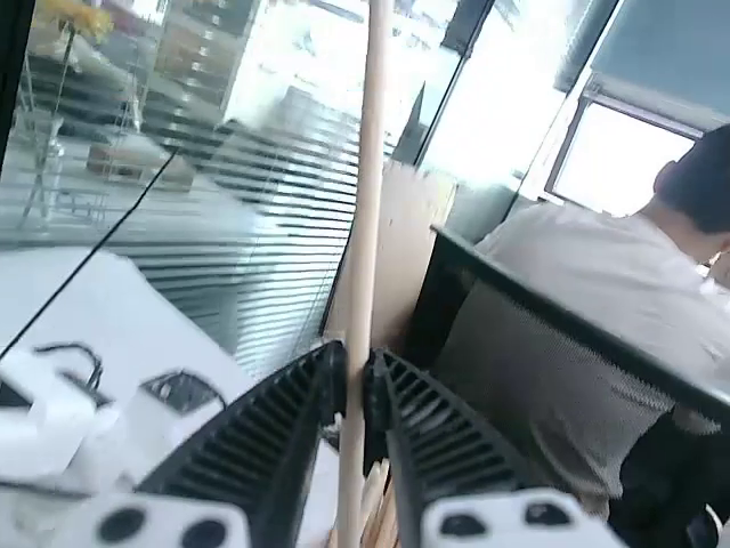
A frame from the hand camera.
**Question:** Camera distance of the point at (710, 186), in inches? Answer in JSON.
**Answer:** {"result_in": 32.3}

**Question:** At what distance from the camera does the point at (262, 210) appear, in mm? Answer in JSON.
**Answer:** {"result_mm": 1111}

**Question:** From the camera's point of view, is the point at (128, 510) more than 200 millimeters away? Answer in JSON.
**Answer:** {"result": false}

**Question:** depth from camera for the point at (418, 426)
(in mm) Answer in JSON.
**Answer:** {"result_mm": 99}

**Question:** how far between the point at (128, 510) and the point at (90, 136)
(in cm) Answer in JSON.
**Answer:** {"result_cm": 86.0}

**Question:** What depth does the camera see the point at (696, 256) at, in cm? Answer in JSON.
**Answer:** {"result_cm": 86.0}

